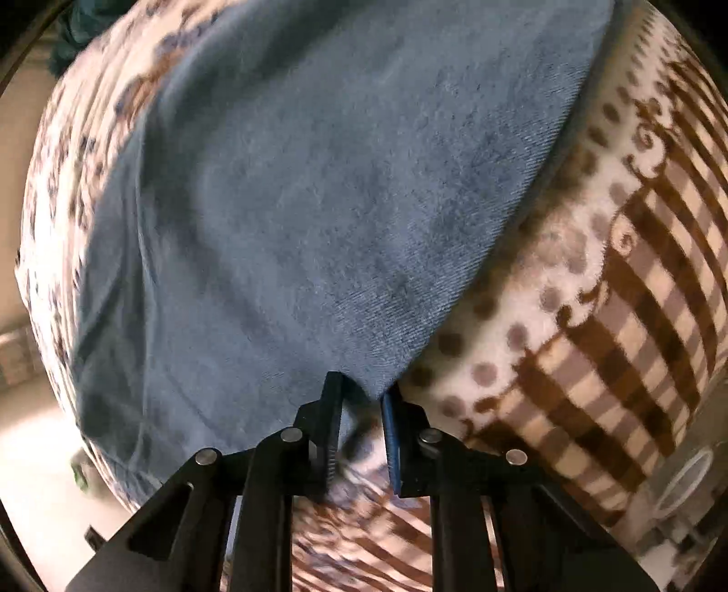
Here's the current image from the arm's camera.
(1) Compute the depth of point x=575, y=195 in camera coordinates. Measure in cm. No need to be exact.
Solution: 7 centimeters
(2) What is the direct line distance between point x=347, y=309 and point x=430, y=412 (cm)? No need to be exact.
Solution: 5 centimeters
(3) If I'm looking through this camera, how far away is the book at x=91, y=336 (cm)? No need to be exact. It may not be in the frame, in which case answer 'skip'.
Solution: skip
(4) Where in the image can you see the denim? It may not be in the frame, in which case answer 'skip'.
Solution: x=373, y=378
